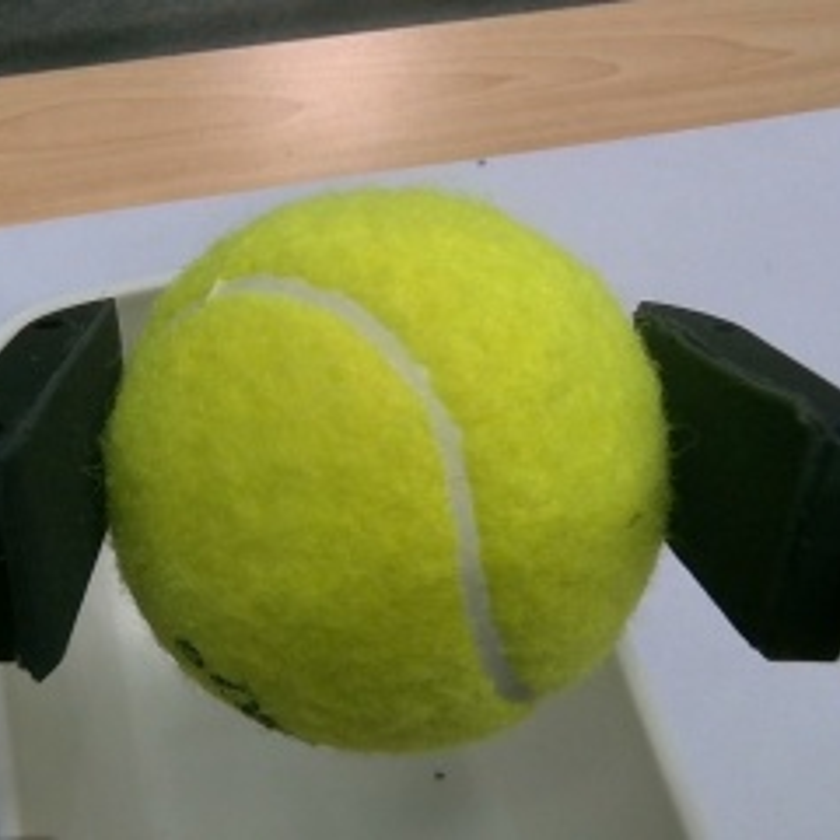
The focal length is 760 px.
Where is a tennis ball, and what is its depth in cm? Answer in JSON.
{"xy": [383, 439], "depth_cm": 7.5}
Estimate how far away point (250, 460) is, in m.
0.08
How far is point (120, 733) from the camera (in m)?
0.20
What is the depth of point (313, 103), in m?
0.33
